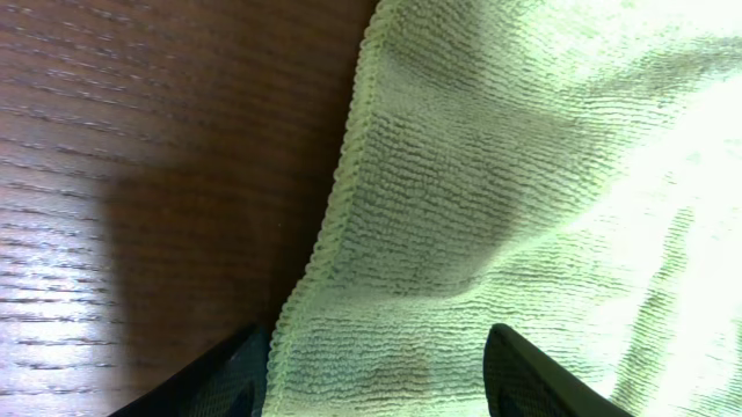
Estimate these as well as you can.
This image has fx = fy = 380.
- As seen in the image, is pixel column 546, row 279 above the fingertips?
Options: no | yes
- yes
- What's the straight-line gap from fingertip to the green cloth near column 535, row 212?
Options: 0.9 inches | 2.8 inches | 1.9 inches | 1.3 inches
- 2.8 inches
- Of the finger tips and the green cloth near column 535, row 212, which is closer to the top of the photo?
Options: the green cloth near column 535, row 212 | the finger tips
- the green cloth near column 535, row 212
